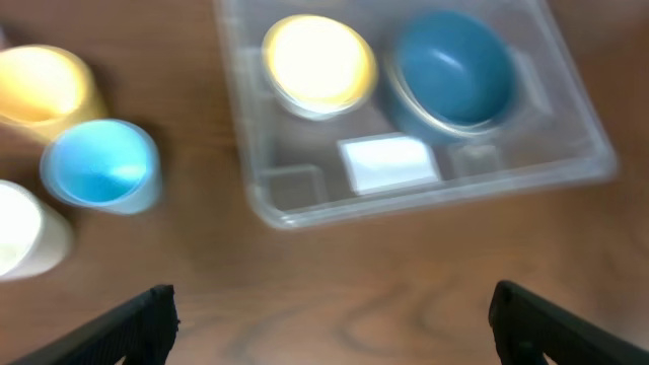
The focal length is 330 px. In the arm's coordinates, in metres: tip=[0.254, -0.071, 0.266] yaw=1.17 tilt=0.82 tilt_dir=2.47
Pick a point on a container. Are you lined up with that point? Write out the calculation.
Container: pixel (322, 178)
Where the gripper would land, going straight down: (254, 296)
Offset right in the image ≈ 0.073 m
Offset up in the image ≈ 0.138 m
Image right, in the arm's axes = (cos(yaw), sin(yaw)) = (cos(1.17), sin(1.17)) = (0.390, 0.921)
Image up, in the arm's axes = (-sin(yaw), cos(yaw)) = (-0.921, 0.390)
Move = offset right * image right + offset up * image up = 0.073 * (0.390, 0.921) + 0.138 * (-0.921, 0.390) = (-0.099, 0.121) m
Target = tip + move = (0.254, -0.071) + (-0.099, 0.121) = (0.155, 0.050) m
Distance to move = sqrt((-0.099)^2 + 0.121^2) = 0.156 m
Lined up (within 0.02 m)? 0.156 >= 0.02, so no
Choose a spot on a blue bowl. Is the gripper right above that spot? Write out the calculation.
Blue bowl: pixel (449, 66)
Where the gripper would land, going straight down: (254, 296)
Offset right in the image ≈ 0.242 m
Offset up in the image ≈ 0.307 m
Image right, in the arm's axes = (cos(yaw), sin(yaw)) = (cos(1.17), sin(1.17)) = (0.390, 0.921)
Image up, in the arm's axes = (-sin(yaw), cos(yaw)) = (-0.921, 0.390)
Move = offset right * image right + offset up * image up = 0.242 * (0.390, 0.921) + 0.307 * (-0.921, 0.390) = (-0.188, 0.343) m
Target = tip + move = (0.254, -0.071) + (-0.188, 0.343) = (0.066, 0.272) m
Distance to move = sqrt((-0.188)^2 + 0.343^2) = 0.391 m
Lined up (within 0.02 m)? 0.391 >= 0.02, so no
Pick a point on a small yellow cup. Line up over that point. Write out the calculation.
Small yellow cup: pixel (51, 99)
Where the gripper would land, going straight down: (254, 296)
Offset right in the image ≈ -0.221 m
Offset up in the image ≈ 0.188 m
Image right, in the arm's axes = (cos(yaw), sin(yaw)) = (cos(1.17), sin(1.17)) = (0.390, 0.921)
Image up, in the arm's axes = (-sin(yaw), cos(yaw)) = (-0.921, 0.390)
Move = offset right * image right + offset up * image up = -0.221 * (0.390, 0.921) + 0.188 * (-0.921, 0.390) = (-0.259, -0.130) m
Target = tip + move = (0.254, -0.071) + (-0.259, -0.130) = (-0.005, -0.201) m
Distance to move = sqrt((-0.259)^2 + (-0.130)^2) = 0.290 m
Lined up before moving (within 0.02 m)? 0.290 >= 0.02, so no
